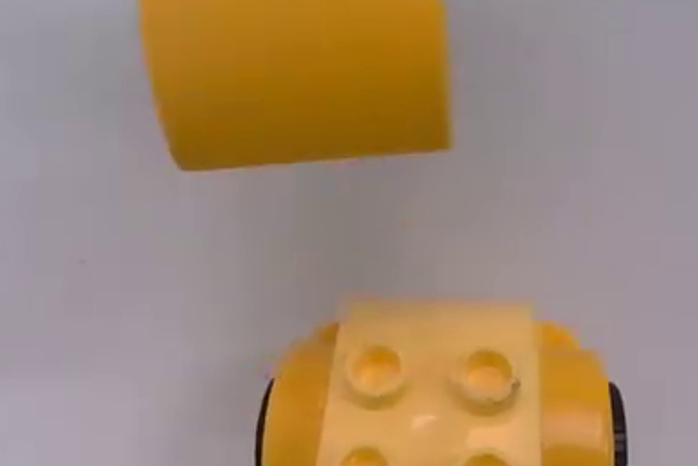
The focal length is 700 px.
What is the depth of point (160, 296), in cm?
17.0
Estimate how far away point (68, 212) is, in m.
0.189
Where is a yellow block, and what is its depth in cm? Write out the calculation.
Pixel: (294, 31)
Opposite edges: (142, 17), (441, 2)
Span in pixels = √((441 - 142)² + (17 - 2)²) = 299 px
Actual span ≈ 3.1 cm
Depth = focal length × actual span / span in pixels = 700 × 3.1 / 299 = 7.3 cm
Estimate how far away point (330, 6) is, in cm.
7.2
